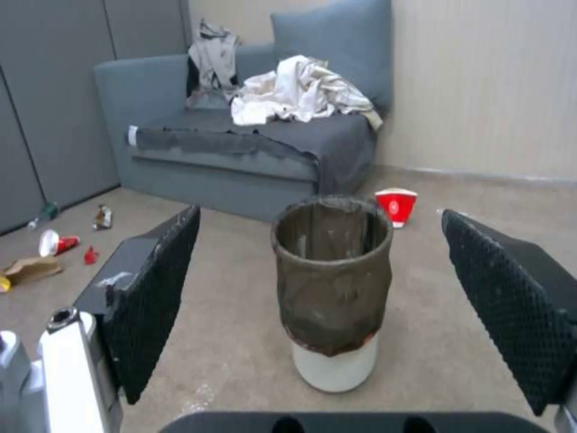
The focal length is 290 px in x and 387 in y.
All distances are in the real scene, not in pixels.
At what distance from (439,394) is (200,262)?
79.0 cm

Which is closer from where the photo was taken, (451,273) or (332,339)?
(332,339)

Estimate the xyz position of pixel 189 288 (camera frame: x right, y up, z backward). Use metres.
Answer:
(-0.315, -0.164, -0.942)

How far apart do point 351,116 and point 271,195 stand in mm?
476

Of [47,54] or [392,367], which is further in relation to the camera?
[47,54]

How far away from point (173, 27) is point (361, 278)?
6.723 ft

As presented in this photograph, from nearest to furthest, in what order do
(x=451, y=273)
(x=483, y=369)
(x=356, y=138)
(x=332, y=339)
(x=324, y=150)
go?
(x=332, y=339)
(x=483, y=369)
(x=451, y=273)
(x=324, y=150)
(x=356, y=138)

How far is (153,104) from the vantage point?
179.9cm

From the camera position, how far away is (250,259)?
1.046 meters

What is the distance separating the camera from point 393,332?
28.50 inches

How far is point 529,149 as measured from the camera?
4.417ft

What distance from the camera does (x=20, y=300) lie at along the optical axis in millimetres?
969

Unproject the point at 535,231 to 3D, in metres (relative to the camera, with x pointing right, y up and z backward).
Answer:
(0.863, -0.028, -1.025)

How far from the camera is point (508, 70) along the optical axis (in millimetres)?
1301

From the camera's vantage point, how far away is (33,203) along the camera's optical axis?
1.526 m

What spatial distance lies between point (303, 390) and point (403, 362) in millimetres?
226

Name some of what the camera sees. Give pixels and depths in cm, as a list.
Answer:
- dark brown-black translucent bag (333,282): 50.6 cm

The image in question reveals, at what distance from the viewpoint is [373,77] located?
1455 mm
